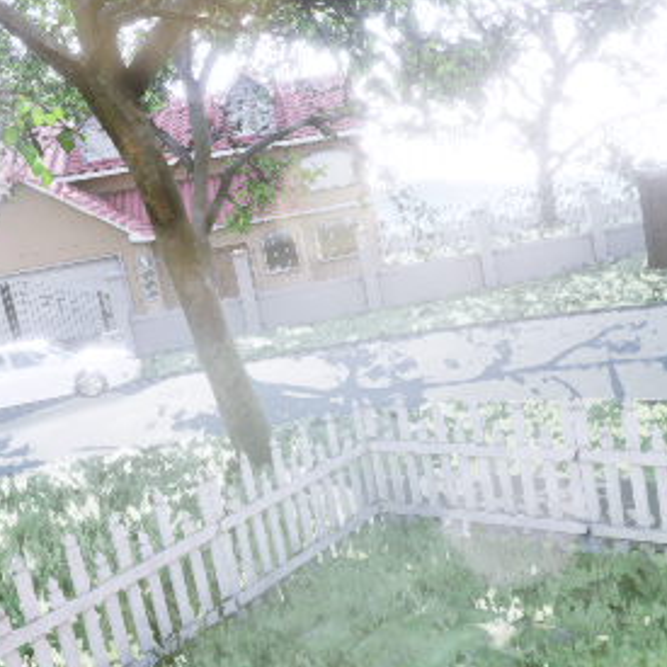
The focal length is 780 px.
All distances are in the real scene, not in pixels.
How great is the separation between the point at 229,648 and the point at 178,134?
1222 inches

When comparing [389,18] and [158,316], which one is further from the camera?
[158,316]

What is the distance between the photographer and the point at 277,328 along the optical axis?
22228mm

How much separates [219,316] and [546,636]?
19.5 feet

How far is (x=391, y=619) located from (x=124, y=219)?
83.2 ft

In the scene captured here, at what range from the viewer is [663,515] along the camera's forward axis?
5220 millimetres

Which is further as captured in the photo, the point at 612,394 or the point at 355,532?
the point at 612,394

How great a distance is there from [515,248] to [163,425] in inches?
545

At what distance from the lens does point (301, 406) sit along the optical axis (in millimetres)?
13164

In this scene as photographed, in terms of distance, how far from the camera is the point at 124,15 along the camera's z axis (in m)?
7.49

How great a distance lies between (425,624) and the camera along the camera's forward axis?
503 centimetres

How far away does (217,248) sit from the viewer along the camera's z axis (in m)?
31.3

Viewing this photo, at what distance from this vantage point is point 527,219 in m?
48.1

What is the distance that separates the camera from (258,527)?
593 centimetres

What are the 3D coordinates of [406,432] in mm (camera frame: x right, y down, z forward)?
(651, 856, 6589)

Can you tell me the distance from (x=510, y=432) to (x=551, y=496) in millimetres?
3316

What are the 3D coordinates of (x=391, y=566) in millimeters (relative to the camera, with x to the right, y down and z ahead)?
(489, 1850, 6110)

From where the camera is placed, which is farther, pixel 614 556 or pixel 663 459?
pixel 614 556

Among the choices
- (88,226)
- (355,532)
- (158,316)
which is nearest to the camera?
(355,532)

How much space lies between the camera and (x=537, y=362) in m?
12.9

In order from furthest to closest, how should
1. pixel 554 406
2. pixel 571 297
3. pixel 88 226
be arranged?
1. pixel 88 226
2. pixel 571 297
3. pixel 554 406

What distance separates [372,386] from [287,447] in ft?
10.3

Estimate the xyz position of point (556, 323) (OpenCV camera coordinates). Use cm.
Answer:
(479, -19, 1607)
